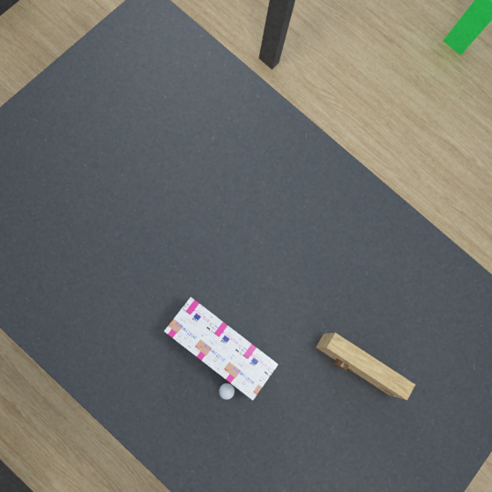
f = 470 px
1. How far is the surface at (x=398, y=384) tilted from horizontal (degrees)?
0
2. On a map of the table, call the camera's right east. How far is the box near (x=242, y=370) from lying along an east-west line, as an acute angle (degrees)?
37
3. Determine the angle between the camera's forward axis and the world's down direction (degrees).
13
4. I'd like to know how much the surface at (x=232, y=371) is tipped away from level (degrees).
0
